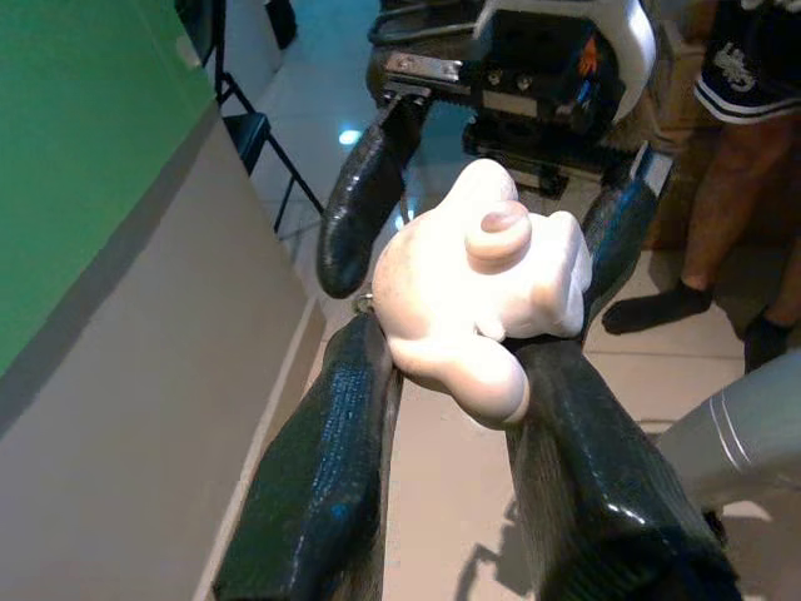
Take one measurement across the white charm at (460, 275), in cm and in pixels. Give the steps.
Physical size ≈ 3.3 cm
Endpoints: (398, 234), (548, 333)
Size in pixels = √((548 − 398)² + (333 − 234)²) = 180 px
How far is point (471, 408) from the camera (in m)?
0.079
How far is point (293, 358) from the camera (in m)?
1.044
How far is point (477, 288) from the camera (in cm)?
8.3
